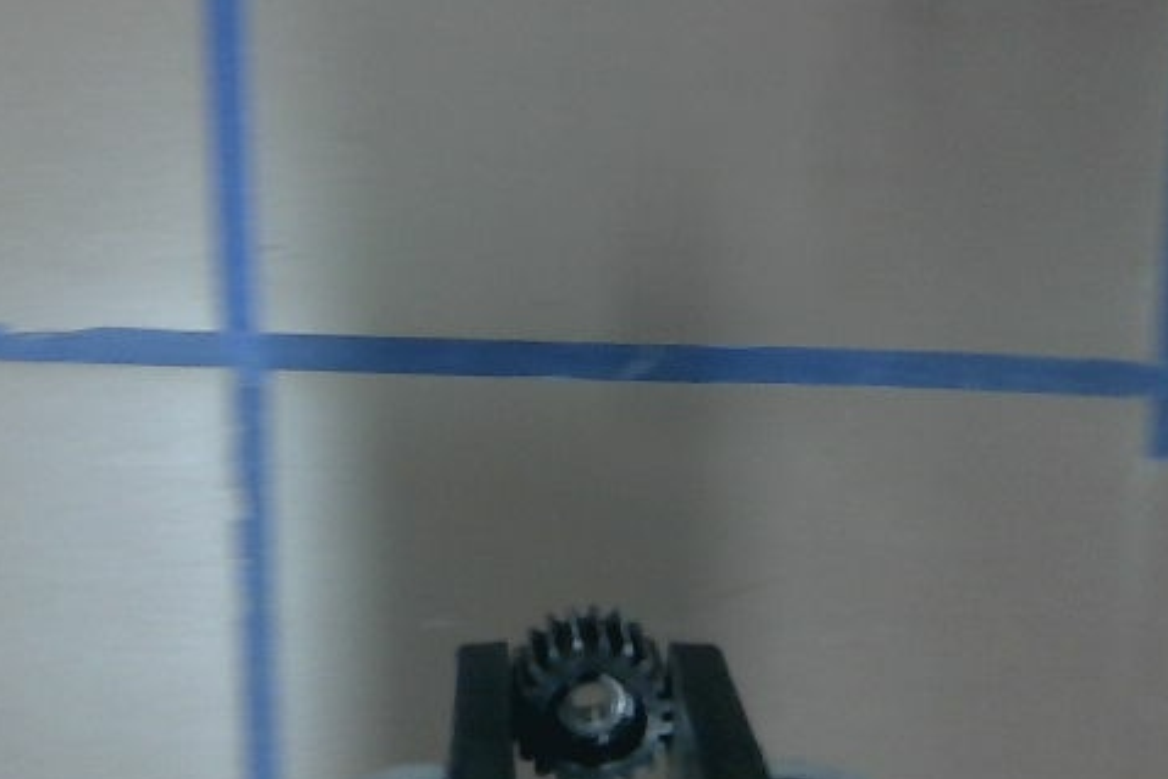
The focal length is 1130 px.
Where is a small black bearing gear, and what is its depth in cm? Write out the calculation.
Pixel: (594, 709)
Edge pixels: (516, 697), (668, 697)
Apparent size = 668 − 516 = 152 px
Actual size ≈ 1.9 cm
Depth = focal length × actual size / apparent size = 1130 × 1.9 / 152 = 14.1 cm
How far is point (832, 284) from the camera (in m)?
0.29
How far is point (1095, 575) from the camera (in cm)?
30.0
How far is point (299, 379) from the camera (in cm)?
29.5
